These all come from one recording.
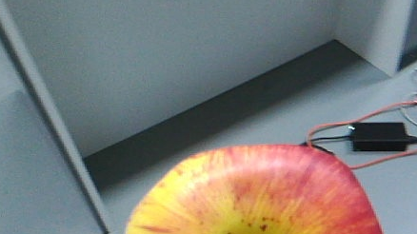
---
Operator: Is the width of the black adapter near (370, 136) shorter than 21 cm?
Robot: Yes
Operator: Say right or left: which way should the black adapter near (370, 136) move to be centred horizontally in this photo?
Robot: left
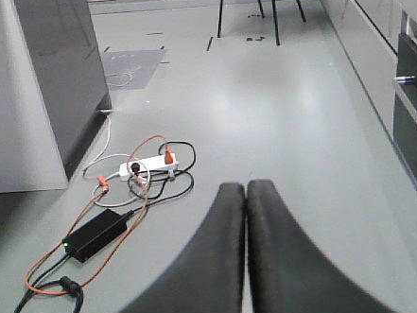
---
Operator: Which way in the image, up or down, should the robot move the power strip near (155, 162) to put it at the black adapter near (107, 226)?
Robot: down
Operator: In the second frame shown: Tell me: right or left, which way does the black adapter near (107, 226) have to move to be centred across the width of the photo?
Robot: right
